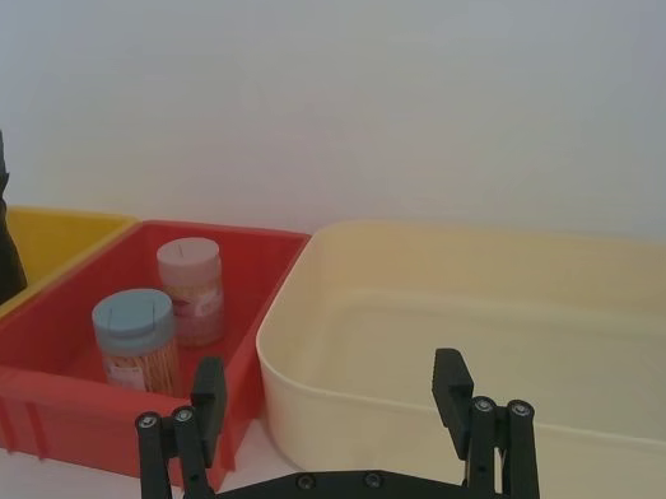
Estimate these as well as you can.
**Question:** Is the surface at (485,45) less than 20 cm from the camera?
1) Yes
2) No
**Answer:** 2

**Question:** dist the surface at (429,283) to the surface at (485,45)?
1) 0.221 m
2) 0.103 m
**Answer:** 1

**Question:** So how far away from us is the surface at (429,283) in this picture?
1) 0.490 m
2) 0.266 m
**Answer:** 1

